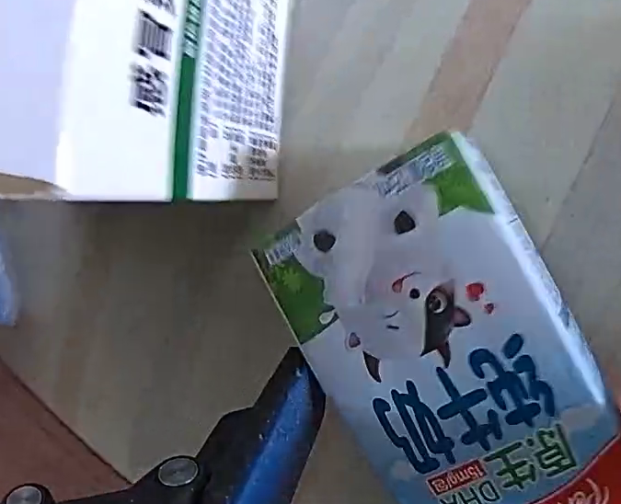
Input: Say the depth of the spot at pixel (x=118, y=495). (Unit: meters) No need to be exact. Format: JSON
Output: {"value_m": 0.08}
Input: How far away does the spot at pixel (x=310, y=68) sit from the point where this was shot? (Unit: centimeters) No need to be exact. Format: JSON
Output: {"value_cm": 13}
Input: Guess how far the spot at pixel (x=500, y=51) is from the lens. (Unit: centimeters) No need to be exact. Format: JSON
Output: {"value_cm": 11}
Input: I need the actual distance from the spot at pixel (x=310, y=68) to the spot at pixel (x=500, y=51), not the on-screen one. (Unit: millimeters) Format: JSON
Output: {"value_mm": 46}
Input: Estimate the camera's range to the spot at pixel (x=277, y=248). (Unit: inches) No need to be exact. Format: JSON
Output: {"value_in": 4}
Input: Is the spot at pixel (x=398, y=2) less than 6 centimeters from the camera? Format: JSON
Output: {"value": false}
